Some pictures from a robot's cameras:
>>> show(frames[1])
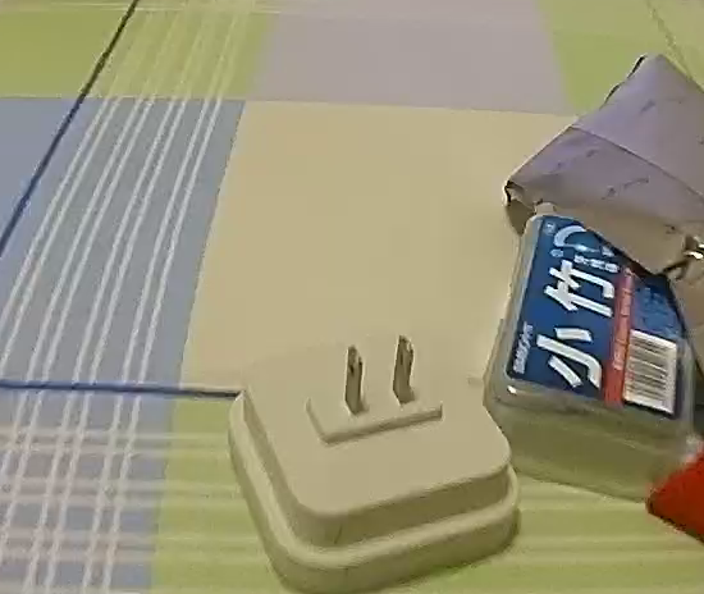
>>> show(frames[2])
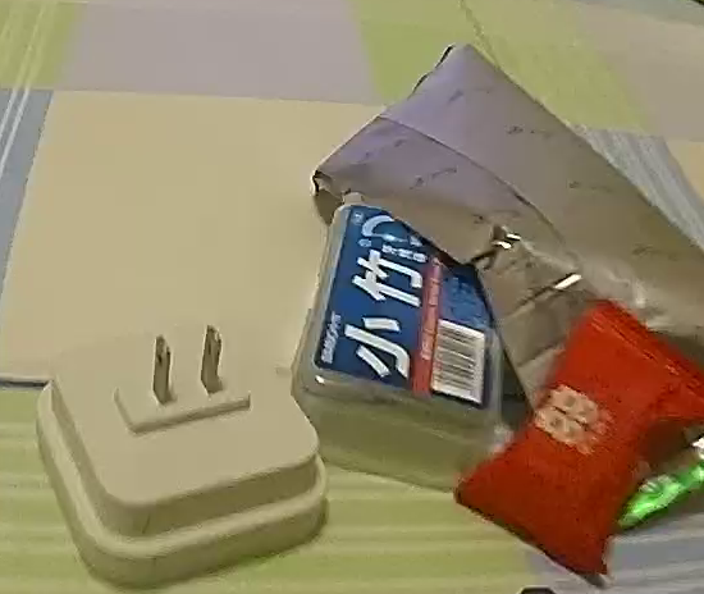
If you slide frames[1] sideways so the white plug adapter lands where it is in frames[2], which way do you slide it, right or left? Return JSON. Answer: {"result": "left"}
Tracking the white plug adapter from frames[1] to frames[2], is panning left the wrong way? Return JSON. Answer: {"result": "no"}
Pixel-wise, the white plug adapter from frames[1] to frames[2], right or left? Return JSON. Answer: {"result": "left"}
